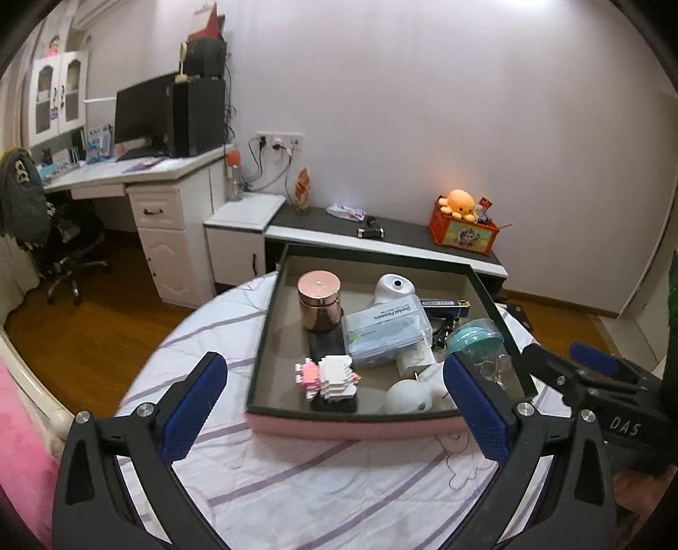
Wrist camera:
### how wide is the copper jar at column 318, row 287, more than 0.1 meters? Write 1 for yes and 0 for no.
0

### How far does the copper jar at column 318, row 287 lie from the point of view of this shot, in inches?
The depth is 11 inches.

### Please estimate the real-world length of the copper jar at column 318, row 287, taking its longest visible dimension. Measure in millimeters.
I'd guess 67 millimeters.

